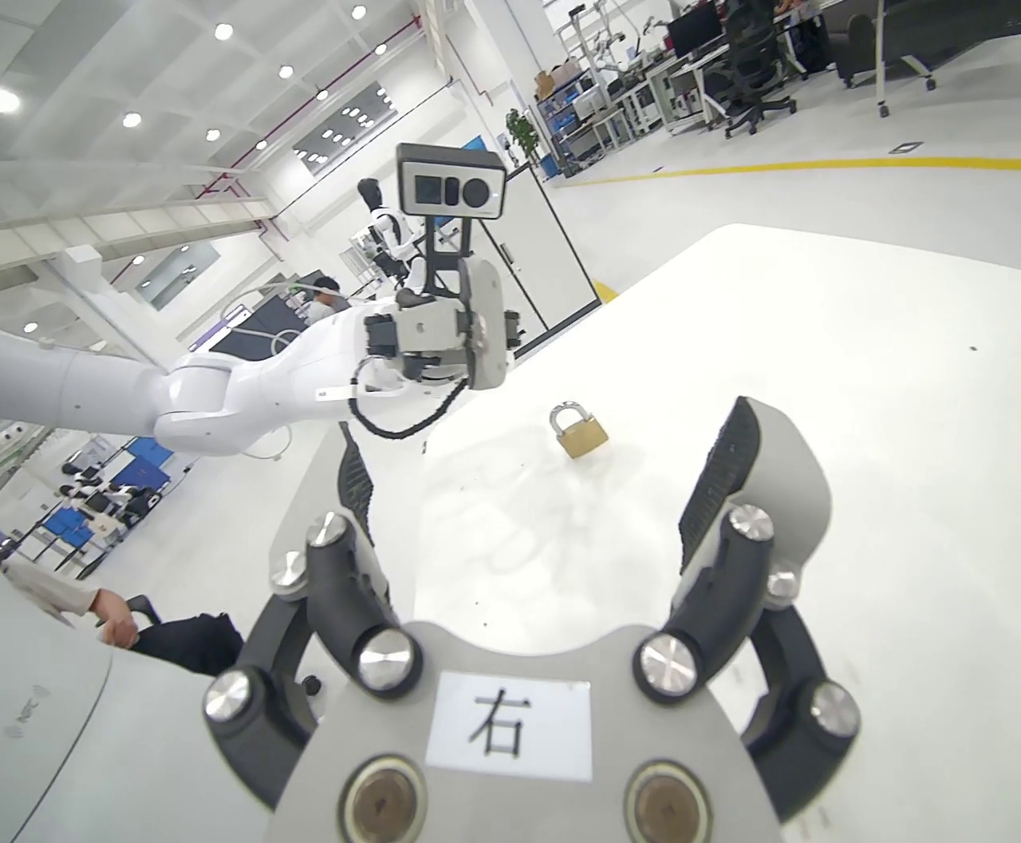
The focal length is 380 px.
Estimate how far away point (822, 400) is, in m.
0.284
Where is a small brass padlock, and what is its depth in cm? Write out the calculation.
Location: (586, 434)
Edges: (558, 440), (592, 415)
Apparent size = √((592 − 558)² + (440 − 415)²) = 42 px
True size ≈ 4.3 cm
Distance from the camera = focal length × true size ÷ apparent size = 380 × 4.3 ÷ 42 = 38.9 cm
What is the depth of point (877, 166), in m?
1.782
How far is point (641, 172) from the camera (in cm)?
445.7
